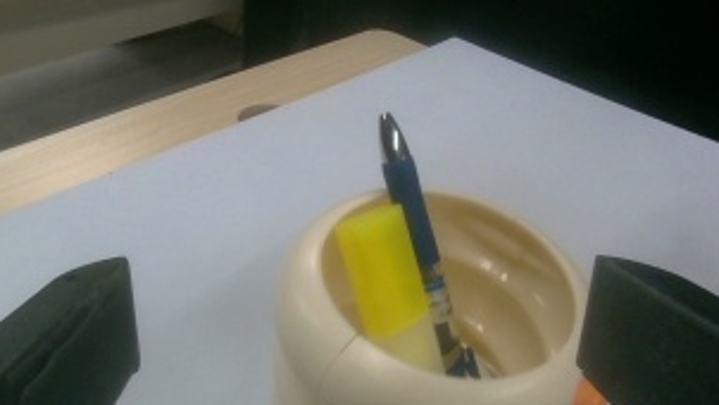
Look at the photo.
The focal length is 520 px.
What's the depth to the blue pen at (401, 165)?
175 millimeters

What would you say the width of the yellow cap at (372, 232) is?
24 millimeters

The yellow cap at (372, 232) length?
41 millimeters

